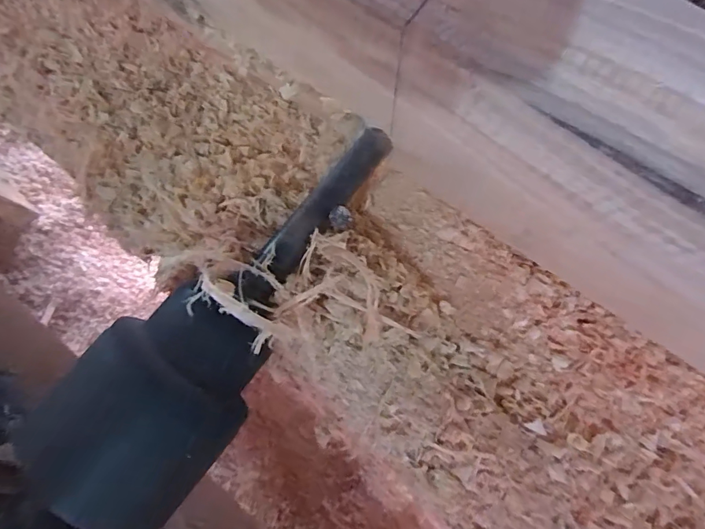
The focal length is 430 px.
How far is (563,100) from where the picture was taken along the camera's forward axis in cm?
11.5

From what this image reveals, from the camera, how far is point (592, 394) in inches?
7.60

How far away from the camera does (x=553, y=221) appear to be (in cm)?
16.1

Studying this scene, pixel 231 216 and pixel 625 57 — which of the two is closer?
pixel 625 57

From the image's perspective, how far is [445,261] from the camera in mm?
205

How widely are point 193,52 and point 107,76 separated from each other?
0.164 feet

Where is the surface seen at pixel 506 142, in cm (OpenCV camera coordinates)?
(4.9, -4.0, 13.7)

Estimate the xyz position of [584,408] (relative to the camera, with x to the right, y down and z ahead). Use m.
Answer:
(0.101, 0.063, 0.192)

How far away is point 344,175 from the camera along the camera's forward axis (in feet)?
0.617

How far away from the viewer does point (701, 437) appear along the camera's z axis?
188 millimetres

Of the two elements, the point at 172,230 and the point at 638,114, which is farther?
the point at 172,230

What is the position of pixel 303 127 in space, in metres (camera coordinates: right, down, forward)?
(-0.026, -0.073, 0.223)

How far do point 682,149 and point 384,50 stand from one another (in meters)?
0.088

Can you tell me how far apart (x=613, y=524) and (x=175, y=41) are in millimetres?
323

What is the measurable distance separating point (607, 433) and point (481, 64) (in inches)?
6.42

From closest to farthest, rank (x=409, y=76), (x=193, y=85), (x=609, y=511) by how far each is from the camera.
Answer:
(x=409, y=76) → (x=609, y=511) → (x=193, y=85)

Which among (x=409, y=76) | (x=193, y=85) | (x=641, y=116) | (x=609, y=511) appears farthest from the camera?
(x=193, y=85)

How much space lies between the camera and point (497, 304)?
0.201 metres

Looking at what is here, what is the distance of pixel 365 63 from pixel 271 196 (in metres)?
0.072

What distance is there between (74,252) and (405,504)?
2.368ft

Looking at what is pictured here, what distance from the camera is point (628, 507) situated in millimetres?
178

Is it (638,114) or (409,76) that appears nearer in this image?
(638,114)

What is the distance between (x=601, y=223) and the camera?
0.142 m
